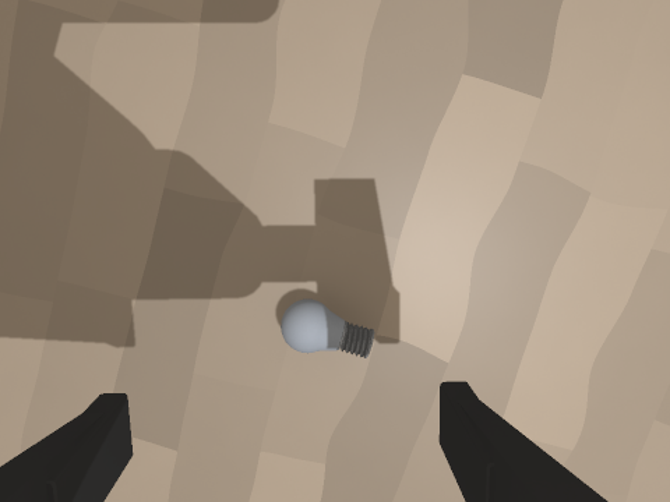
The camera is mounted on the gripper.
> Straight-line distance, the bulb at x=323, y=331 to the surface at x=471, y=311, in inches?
2.4 in
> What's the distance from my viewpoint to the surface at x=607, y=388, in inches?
8.4 in
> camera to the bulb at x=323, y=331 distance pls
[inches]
7.5 in
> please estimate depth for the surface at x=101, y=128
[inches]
7.7 in
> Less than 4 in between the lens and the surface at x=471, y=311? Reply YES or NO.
NO
